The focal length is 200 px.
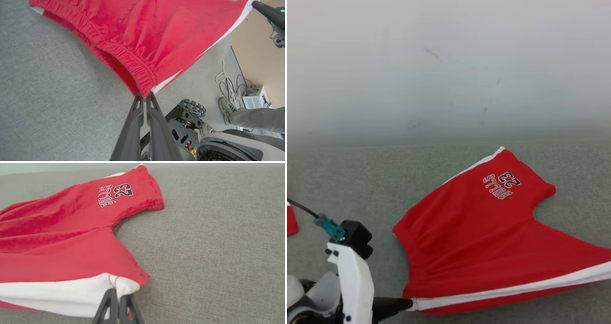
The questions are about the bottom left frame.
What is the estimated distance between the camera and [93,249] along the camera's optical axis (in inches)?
9.79

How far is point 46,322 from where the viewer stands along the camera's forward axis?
232mm

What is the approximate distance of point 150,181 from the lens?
1.169ft

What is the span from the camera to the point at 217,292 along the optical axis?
22.3cm

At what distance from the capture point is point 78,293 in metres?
0.147

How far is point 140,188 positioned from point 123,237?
98 millimetres

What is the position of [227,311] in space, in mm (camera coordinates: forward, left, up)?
(210, -87, -70)

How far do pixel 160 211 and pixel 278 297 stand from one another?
0.188 meters

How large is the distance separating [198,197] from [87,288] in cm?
24.7

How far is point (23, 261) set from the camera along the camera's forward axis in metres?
0.215

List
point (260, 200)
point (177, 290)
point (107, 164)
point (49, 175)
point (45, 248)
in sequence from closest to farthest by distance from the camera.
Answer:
point (177, 290)
point (45, 248)
point (260, 200)
point (49, 175)
point (107, 164)

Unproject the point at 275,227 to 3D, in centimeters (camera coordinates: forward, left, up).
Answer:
(26.9, -16.4, 1.9)

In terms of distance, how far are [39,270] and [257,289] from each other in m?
0.232

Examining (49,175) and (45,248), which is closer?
(45,248)

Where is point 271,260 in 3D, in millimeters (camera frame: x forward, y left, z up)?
(240, -144, -20)

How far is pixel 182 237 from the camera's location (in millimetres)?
279

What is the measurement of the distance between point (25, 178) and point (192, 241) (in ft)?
1.545

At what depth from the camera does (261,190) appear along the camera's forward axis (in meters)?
0.321

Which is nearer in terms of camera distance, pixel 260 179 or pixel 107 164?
pixel 260 179

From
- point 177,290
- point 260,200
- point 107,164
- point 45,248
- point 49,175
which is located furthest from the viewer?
point 107,164

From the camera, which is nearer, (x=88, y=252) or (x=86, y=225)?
(x=88, y=252)

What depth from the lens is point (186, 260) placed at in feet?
0.837

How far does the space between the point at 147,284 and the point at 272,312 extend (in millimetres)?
129
